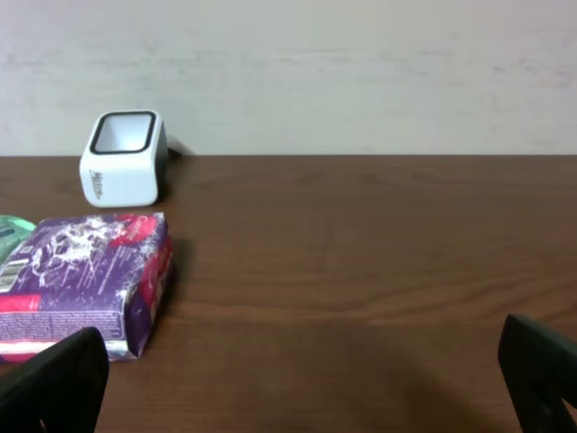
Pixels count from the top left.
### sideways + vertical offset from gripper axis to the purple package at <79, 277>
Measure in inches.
Left by 6.2 in and down by 3.4 in.

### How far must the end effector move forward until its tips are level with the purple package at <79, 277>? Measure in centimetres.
16.5 cm.

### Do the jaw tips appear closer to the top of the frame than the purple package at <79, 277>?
No.

